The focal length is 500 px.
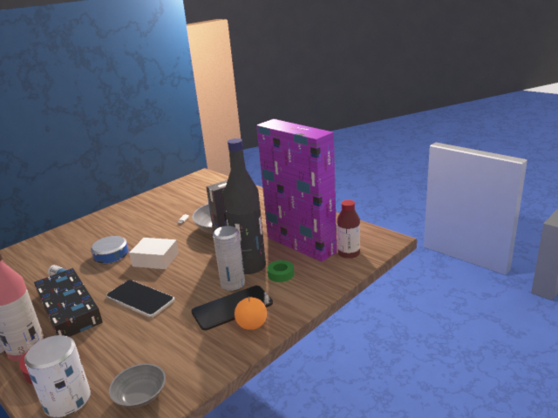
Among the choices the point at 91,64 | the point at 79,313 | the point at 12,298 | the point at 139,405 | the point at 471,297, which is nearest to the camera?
the point at 139,405

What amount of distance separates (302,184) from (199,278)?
0.312m

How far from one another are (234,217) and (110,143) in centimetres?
59.9

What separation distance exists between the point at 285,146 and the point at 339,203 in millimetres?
1822

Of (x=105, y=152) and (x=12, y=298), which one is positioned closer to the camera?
(x=12, y=298)

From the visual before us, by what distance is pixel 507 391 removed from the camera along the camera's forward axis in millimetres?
1586

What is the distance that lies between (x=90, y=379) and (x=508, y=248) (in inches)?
69.45

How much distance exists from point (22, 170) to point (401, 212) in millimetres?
1952

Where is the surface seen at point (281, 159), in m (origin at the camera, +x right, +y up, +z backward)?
(0.005, 0.110, -1.120)

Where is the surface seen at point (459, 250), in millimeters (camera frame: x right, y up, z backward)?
(809, -185, -2250)

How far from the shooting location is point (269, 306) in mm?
1014

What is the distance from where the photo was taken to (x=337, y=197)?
2.956m

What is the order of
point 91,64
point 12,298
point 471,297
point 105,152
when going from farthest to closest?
point 471,297
point 105,152
point 91,64
point 12,298

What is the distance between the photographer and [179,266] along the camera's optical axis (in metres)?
1.180

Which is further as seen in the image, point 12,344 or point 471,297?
point 471,297

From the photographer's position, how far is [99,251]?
3.938ft

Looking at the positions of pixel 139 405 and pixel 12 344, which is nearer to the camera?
pixel 139 405

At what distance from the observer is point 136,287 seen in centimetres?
109.7

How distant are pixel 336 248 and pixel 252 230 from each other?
0.710ft

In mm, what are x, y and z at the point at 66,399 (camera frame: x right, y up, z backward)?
(-331, -297, -784)

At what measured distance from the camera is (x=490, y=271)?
7.132 ft

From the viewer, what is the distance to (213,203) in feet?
3.800

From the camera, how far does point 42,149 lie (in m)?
1.328
